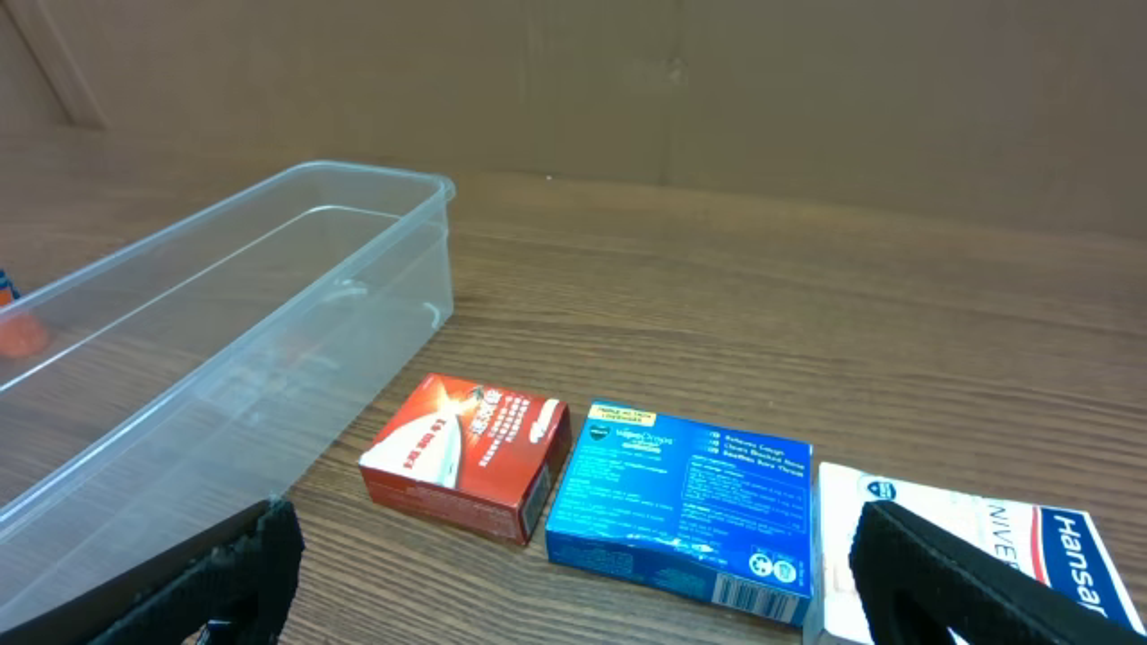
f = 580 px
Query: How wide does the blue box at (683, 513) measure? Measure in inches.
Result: 4.3 inches
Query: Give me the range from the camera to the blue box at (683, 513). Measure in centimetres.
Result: 25.3 centimetres
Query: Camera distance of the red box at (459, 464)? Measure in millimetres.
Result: 279 millimetres
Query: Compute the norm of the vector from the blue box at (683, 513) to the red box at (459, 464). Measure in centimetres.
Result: 10.7 centimetres
